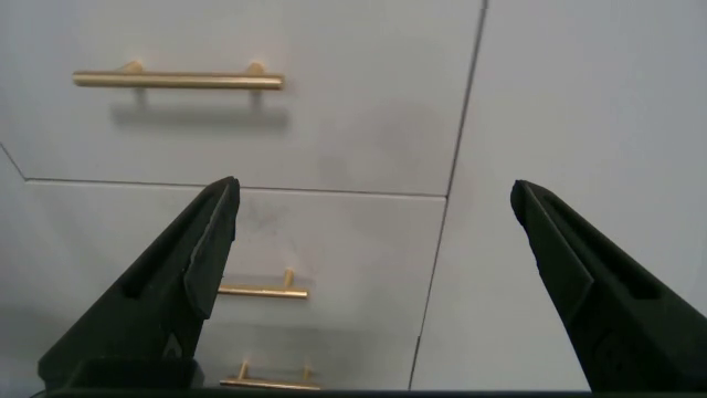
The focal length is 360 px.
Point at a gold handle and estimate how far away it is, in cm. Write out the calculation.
Location: (130, 77)
Edges: (73, 73), (283, 77)
Size in pixels = √((283 - 73)² + (77 - 73)²) = 210 px
True size ≈ 14.4 cm
Distance = focal length × true size / size in pixels = 360 × 14.4 / 210 = 24.7 cm
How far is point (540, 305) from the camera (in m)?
0.461
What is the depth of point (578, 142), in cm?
30.1
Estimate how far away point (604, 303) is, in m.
0.084
